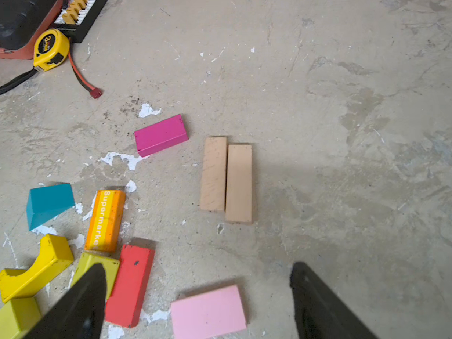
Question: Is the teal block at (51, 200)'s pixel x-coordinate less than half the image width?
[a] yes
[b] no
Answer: [a]

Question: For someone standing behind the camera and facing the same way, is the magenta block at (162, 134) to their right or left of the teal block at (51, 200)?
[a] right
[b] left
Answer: [a]

